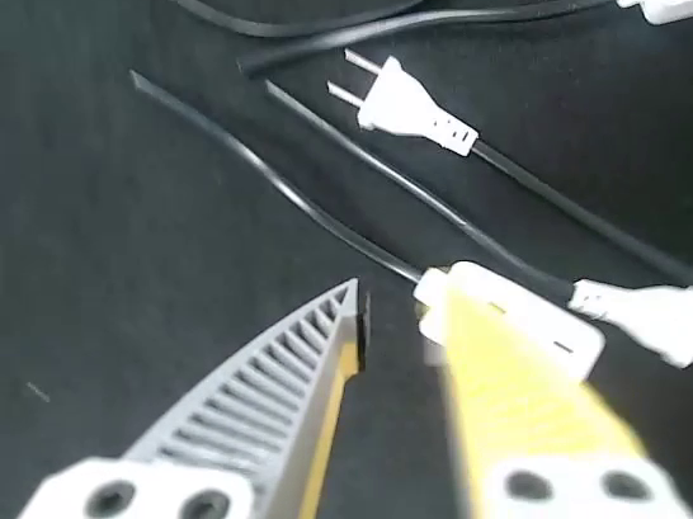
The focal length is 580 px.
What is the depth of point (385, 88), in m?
0.203
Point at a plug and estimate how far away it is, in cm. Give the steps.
Position in the image: (399, 107)
Opposite edges: (382, 129), (421, 85)
Size in pixels = √((421 - 382)² + (129 - 85)²) = 59 px
Physical size ≈ 2.1 cm
Depth = focal length · physical size / size in pixels = 580 · 2.1 / 59 = 20.6 cm
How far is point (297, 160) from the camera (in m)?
0.211
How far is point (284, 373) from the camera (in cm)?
10.0
